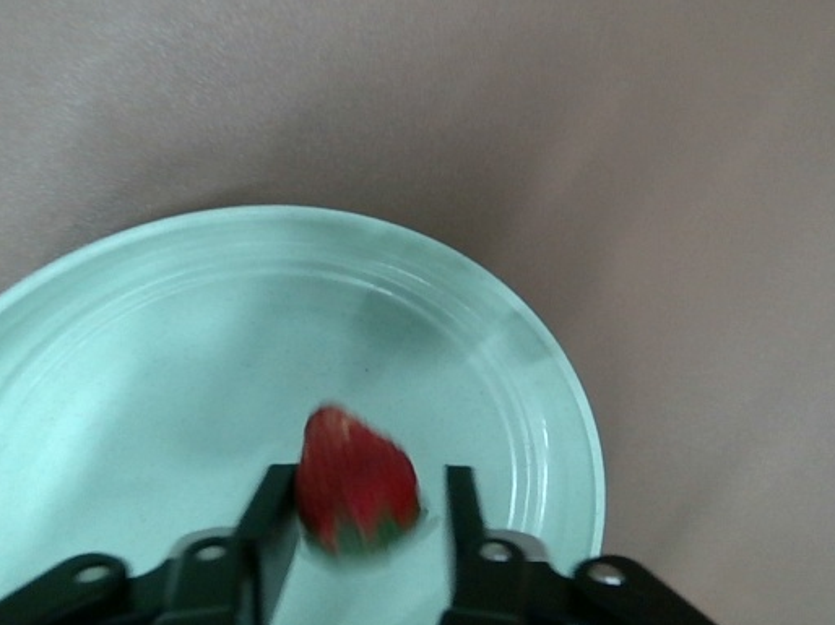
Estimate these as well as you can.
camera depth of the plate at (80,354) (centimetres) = 16.5
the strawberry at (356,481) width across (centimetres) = 2.7
